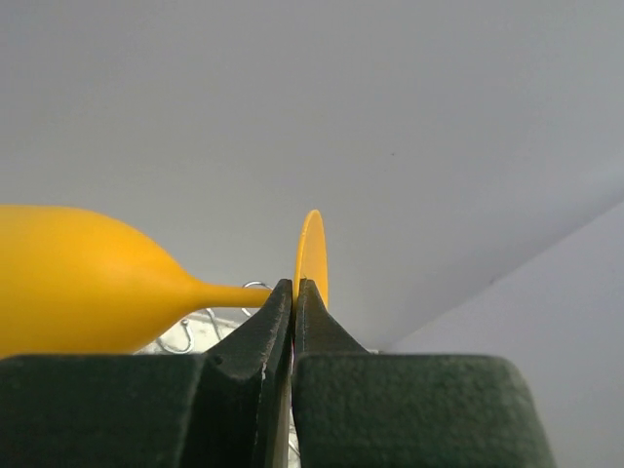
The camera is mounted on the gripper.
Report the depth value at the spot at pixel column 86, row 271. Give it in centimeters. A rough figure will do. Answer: 15 centimeters
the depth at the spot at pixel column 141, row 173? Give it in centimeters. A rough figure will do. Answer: 50 centimeters
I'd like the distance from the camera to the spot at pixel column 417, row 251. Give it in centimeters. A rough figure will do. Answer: 81 centimeters
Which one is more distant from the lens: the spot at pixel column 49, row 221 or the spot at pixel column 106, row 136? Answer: the spot at pixel column 106, row 136
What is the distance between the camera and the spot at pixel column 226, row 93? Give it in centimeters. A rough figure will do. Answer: 44 centimeters
